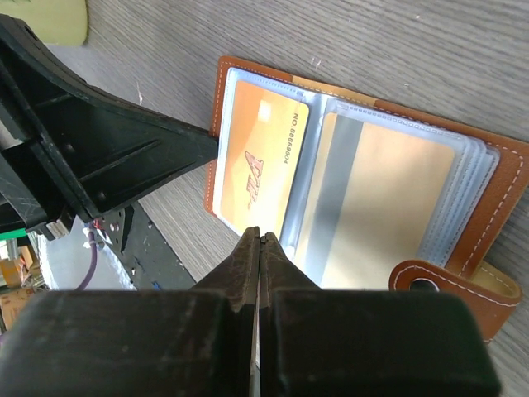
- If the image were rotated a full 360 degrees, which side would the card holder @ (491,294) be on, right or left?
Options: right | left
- right
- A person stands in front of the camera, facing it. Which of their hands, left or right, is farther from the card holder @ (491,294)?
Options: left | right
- right
